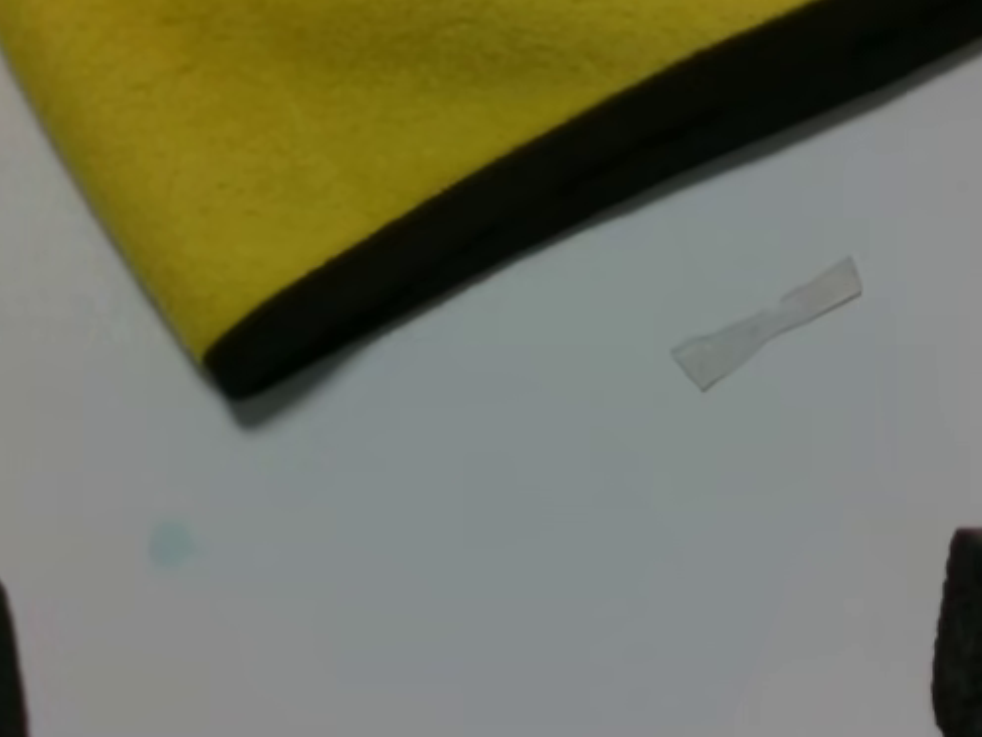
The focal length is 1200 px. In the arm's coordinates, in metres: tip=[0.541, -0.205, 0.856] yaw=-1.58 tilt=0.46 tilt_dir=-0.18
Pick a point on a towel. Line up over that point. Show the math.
Towel: at (333, 74)
Spot straight below the gripper: (419, 510)
Offset right in the picture ≈ -0.016 m
Offset up in the picture ≈ 0.078 m
Picture right, in the arm's axes = (cos(yaw), sin(yaw)) = (cos(-1.58), sin(-1.58)) = (-0.009, -1.000)
Picture up, in the arm's axes = (-sin(yaw), cos(yaw)) = (1.000, -0.009)
Move = offset right × picture right + offset up × picture up = -0.016 × (-0.009, -1.000) + 0.078 × (1.000, -0.009) = (0.078, 0.015) m
New position = tip + move = (0.541, -0.205) + (0.078, 0.015) = (0.619, -0.190) m
Distance to move = √(0.078² + 0.015²) = 0.079 m
Lined up to begin with (within 0.02 m)? 0.079 ≥ 0.02, so no
